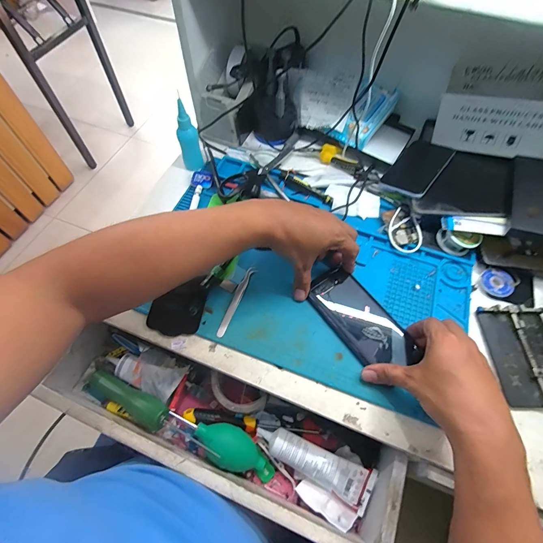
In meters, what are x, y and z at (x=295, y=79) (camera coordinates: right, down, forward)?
(0.043, -0.351, 0.574)

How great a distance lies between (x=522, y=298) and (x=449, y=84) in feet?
1.282

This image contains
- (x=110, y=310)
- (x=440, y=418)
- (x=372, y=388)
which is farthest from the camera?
(x=372, y=388)

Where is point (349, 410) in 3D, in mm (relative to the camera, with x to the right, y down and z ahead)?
(95, 170, 382)

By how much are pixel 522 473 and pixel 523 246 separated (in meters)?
0.341

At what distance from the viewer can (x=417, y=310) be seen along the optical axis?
0.445 m

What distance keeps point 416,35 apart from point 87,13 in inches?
54.35

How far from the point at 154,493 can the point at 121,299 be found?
0.198 meters

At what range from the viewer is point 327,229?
38.4 centimetres

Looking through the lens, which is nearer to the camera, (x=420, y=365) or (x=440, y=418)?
(x=440, y=418)

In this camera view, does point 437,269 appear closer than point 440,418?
No

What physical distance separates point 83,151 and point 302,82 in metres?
1.319

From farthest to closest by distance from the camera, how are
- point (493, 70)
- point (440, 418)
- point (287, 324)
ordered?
point (493, 70)
point (287, 324)
point (440, 418)

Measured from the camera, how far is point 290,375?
15.91 inches

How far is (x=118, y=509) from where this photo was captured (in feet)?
0.896

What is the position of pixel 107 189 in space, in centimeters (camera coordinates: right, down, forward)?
(-87.5, -43.8, 167.5)

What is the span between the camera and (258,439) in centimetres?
45.7

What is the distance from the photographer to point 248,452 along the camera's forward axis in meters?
0.413

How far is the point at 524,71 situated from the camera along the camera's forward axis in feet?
1.676

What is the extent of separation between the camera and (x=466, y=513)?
10.40 inches

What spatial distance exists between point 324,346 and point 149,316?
243 mm

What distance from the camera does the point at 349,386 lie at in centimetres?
39.4
